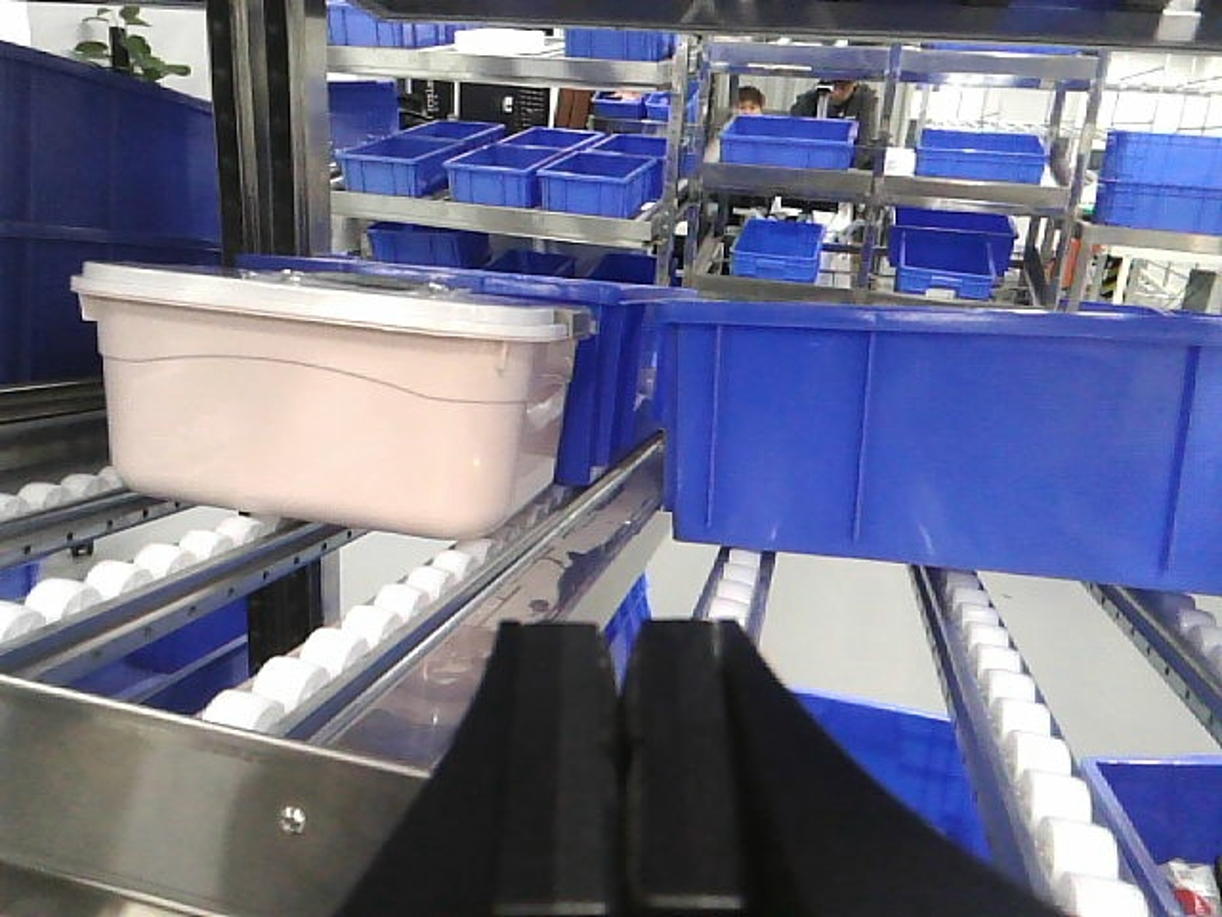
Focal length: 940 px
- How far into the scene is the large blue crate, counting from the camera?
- ~23.9 in
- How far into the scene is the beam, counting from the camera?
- ~12.2 in
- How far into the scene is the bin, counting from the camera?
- ~22.5 in
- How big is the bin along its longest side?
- ~11.6 in
